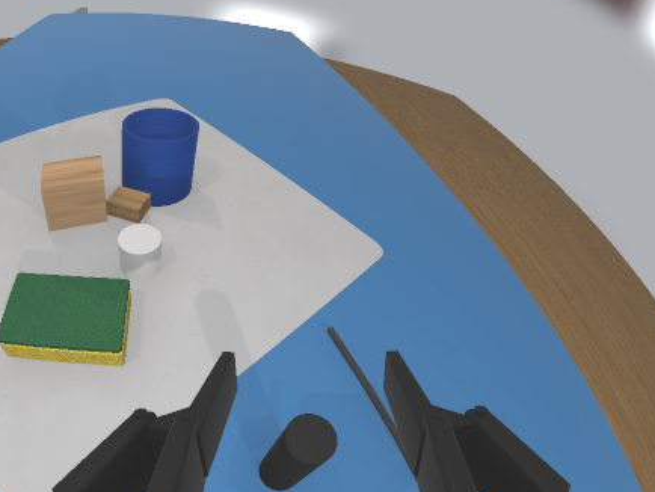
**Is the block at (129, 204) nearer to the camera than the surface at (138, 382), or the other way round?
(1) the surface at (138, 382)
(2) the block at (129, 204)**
1

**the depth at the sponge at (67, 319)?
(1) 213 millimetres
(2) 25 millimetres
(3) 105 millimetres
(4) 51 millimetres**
1

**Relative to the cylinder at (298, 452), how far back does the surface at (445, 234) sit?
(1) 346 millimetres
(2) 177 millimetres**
1

